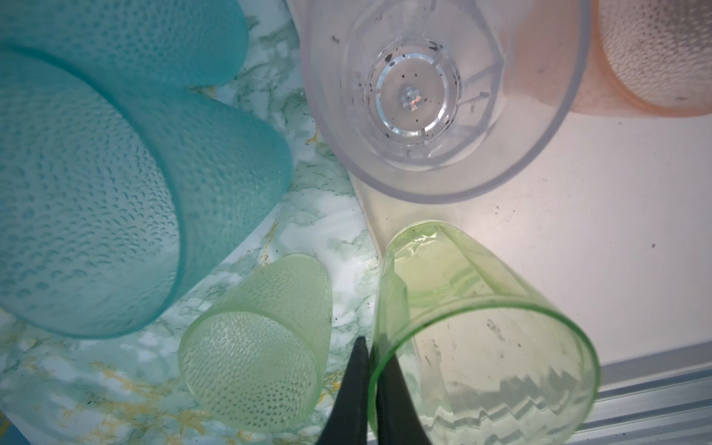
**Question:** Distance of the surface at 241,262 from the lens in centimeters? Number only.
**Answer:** 20.0

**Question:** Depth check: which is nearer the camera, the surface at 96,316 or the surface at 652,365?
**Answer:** surface at 96,316

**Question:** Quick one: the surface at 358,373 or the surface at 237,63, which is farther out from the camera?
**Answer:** surface at 237,63

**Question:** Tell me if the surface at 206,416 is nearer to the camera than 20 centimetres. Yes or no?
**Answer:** no

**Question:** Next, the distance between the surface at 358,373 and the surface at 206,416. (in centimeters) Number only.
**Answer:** 27.8

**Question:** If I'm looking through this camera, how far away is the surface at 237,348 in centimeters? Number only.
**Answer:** 13.3

